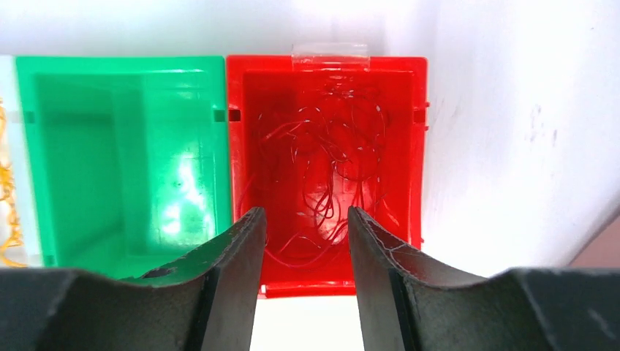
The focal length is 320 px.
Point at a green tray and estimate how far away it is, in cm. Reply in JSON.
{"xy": [126, 116], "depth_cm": 26.0}
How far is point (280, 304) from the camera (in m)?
0.290
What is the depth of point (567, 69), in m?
0.264
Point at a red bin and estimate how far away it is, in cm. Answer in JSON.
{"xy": [328, 115], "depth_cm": 26.0}
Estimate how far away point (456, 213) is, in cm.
28.1
